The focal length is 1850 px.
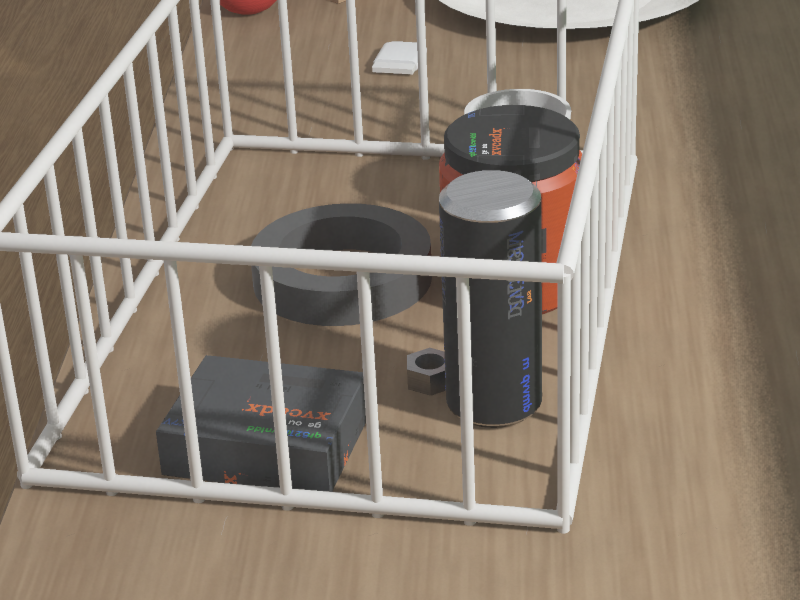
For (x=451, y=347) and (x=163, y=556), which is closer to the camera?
(x=163, y=556)

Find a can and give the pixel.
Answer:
(497, 307)

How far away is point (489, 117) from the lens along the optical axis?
3.611 feet

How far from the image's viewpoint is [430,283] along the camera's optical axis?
114.2cm

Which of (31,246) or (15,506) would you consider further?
(15,506)

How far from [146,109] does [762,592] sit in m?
2.164

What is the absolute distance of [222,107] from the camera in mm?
1301

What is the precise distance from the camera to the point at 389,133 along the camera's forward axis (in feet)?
4.366

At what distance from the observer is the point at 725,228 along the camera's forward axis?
1.188 m

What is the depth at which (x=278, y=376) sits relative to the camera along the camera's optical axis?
2.985 ft

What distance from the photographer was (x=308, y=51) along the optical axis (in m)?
1.466

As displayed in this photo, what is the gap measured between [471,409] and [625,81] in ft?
1.051

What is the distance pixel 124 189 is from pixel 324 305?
5.356ft

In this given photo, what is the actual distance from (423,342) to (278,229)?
0.137 m

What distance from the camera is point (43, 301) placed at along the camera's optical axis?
2416 millimetres

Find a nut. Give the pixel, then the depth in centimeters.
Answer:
(426, 371), 103.3 centimeters

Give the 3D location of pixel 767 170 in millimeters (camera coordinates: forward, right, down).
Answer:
(1255, 249, -88)

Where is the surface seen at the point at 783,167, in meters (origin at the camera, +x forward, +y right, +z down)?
(1.258, 0.261, -0.090)

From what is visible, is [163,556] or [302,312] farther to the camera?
[302,312]
